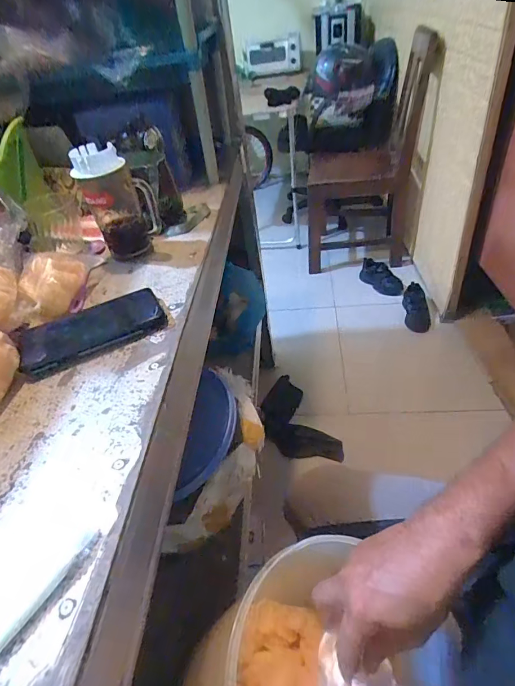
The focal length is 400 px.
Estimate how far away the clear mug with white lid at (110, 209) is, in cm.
56.9
